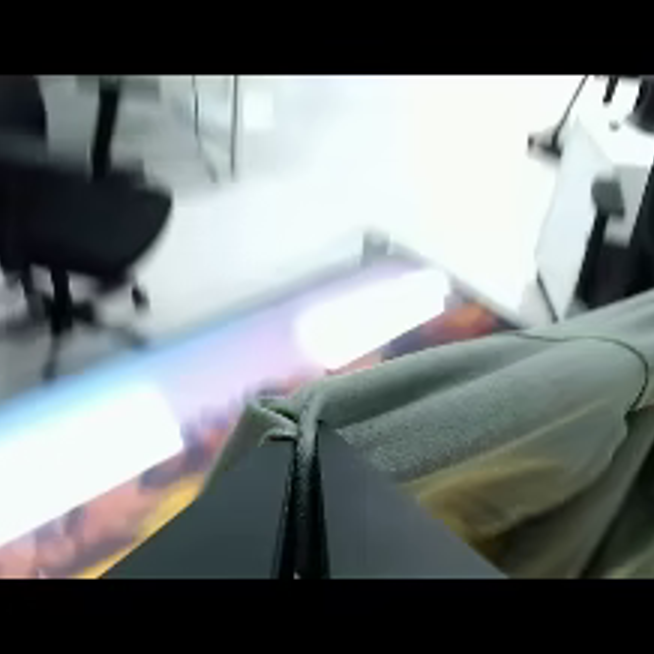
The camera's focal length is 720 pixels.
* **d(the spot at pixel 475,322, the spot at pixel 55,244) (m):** 0.9
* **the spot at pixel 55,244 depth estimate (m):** 1.5
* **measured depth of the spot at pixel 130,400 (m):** 1.0
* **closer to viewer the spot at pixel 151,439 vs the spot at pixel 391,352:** spot at pixel 151,439
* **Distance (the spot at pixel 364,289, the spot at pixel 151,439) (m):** 0.5
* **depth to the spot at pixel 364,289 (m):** 1.3
